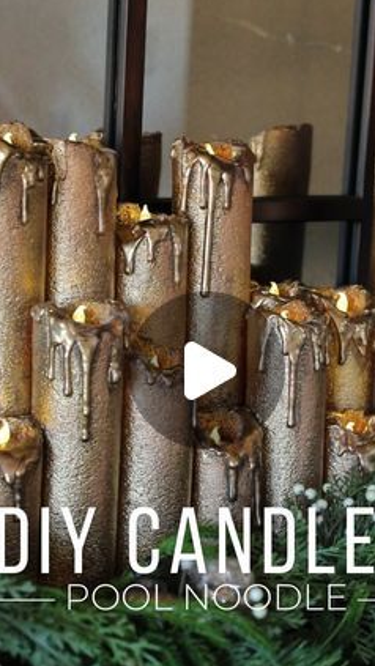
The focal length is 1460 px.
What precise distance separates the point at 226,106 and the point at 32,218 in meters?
0.24

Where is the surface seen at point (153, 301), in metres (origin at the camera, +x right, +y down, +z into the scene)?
(-0.02, -0.02, 0.97)

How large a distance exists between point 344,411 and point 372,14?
322 mm

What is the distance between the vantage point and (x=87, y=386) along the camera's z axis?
91 cm

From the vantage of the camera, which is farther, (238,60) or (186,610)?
(238,60)

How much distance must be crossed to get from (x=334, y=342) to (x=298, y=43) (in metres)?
0.25

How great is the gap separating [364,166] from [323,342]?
0.72 ft

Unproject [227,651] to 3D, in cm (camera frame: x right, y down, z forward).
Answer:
(2, 19, 86)

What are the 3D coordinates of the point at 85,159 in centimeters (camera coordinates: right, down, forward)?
(-6, -11, 93)

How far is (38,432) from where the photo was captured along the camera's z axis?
93 centimetres

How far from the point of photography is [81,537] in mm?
940

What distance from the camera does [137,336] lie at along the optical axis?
37.8 inches

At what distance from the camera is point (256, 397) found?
1021mm

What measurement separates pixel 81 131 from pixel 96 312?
0.52ft

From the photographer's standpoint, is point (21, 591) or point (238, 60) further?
point (238, 60)

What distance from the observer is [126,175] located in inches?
40.2

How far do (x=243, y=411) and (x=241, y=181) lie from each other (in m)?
0.16

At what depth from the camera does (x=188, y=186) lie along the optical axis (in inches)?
38.8

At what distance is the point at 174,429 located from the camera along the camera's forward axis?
963 mm

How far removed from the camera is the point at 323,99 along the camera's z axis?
116cm
